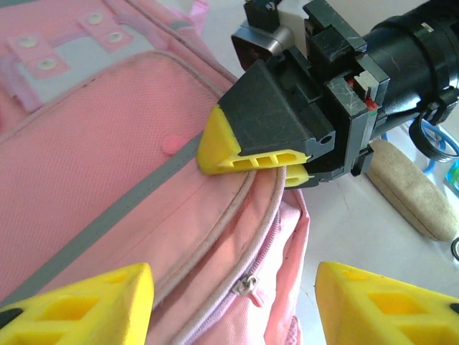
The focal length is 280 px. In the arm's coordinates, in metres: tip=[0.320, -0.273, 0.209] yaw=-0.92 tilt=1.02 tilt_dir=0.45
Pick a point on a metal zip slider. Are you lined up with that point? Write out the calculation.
Metal zip slider: at (247, 285)
Where the gripper would land if it went straight down: (204, 294)
Offset right in the image ~ 0.025 m
Offset up in the image ~ 0.006 m
Image right, in the arm's axes = (cos(yaw), sin(yaw)) = (cos(-0.92), sin(-0.92)) = (0.606, -0.796)
Image up, in the arm's axes = (-sin(yaw), cos(yaw)) = (0.796, 0.606)
Move = offset right * image right + offset up * image up = 0.025 * (0.606, -0.796) + 0.006 * (0.796, 0.606) = (0.020, -0.016) m
Goal = tip + move = (0.320, -0.273) + (0.020, -0.016) = (0.340, -0.289) m
Distance to move = sqrt(0.020**2 + (-0.016)**2) = 0.026 m
Lined up (within 0.02 m)? 0.026 >= 0.02, so no
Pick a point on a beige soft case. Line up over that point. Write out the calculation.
Beige soft case: at (412, 187)
Where the gripper would land if it went straight down: (204, 294)
Offset right in the image ~ 0.304 m
Offset up in the image ~ 0.157 m
Image right, in the arm's axes = (cos(yaw), sin(yaw)) = (cos(-0.92), sin(-0.92)) = (0.606, -0.796)
Image up, in the arm's axes = (-sin(yaw), cos(yaw)) = (0.796, 0.606)
Move = offset right * image right + offset up * image up = 0.304 * (0.606, -0.796) + 0.157 * (0.796, 0.606) = (0.309, -0.147) m
Goal = tip + move = (0.320, -0.273) + (0.309, -0.147) = (0.629, -0.420) m
Distance to move = sqrt(0.309**2 + (-0.147)**2) = 0.342 m
Lined up before the move (within 0.02 m)? 0.342 >= 0.02, so no
